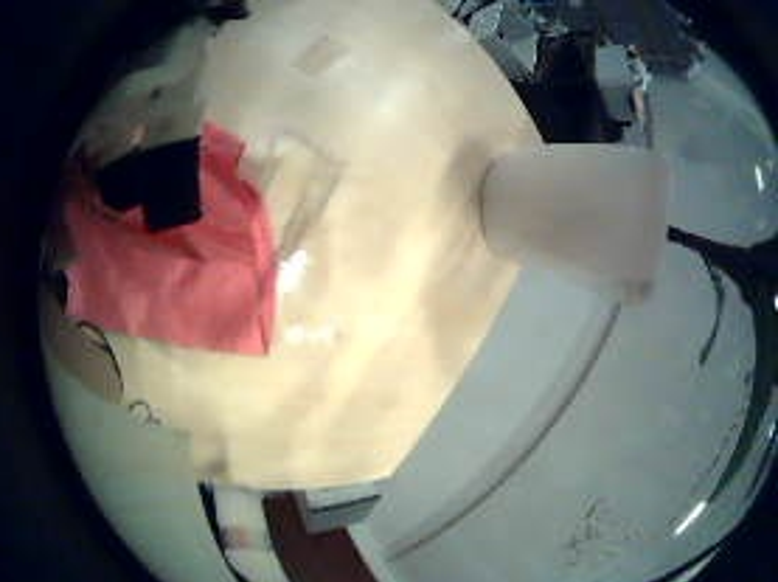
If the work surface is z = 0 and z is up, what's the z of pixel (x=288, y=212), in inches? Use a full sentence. Measured up from the work surface, pixel (x=288, y=212) is at 0.0 inches.
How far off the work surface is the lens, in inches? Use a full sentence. The lens's height over the work surface is 7.8 inches.
